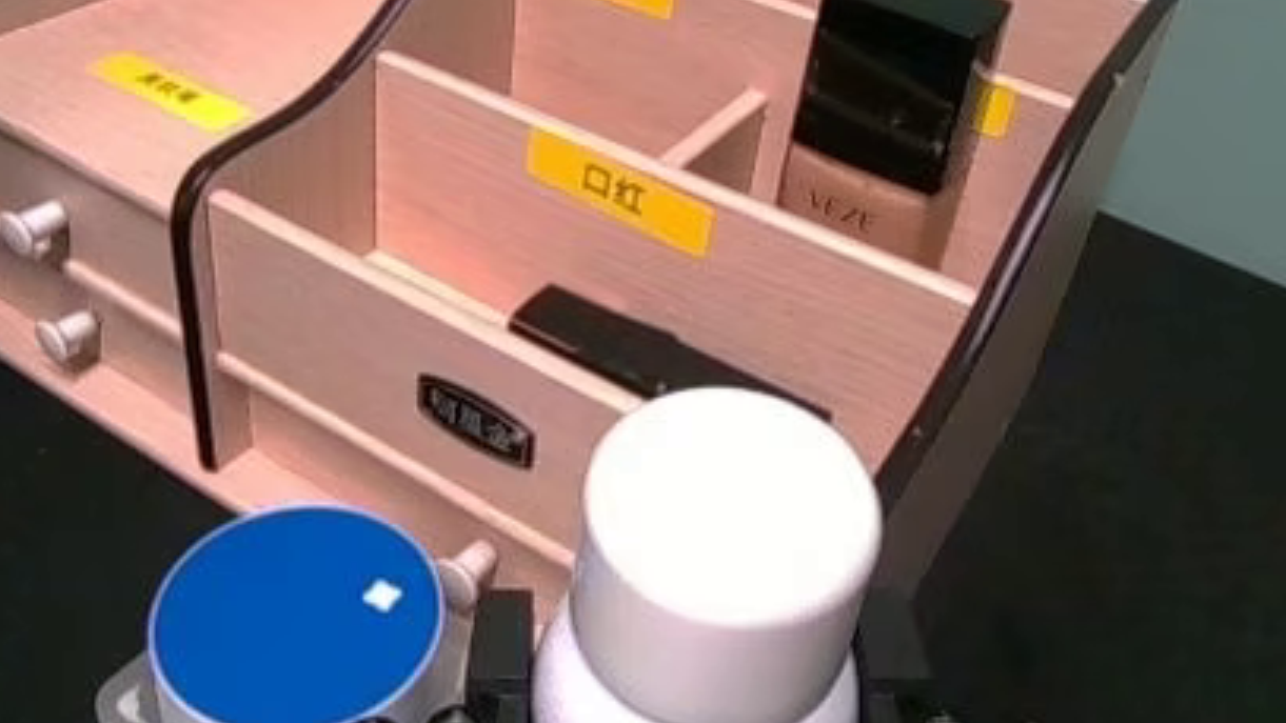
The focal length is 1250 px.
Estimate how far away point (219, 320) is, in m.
0.297
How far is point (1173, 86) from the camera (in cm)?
47.3
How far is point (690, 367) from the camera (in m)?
0.288
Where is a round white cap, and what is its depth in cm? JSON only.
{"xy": [728, 554], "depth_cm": 13.0}
